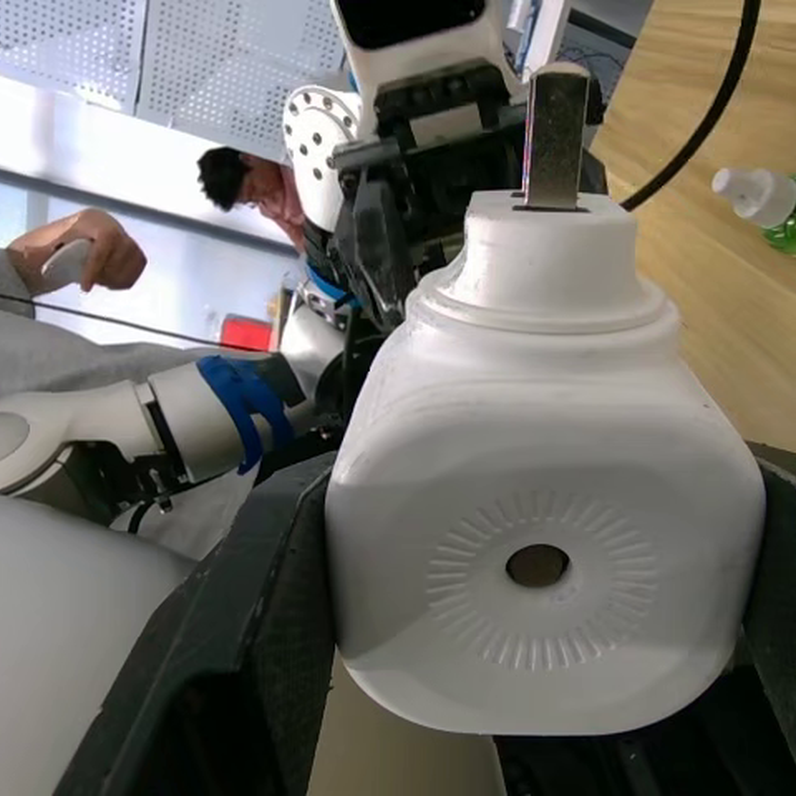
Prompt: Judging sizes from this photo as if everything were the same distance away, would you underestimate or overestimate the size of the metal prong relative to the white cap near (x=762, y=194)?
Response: overestimate

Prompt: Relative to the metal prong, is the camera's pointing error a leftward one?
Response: yes

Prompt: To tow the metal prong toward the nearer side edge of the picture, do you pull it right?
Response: yes

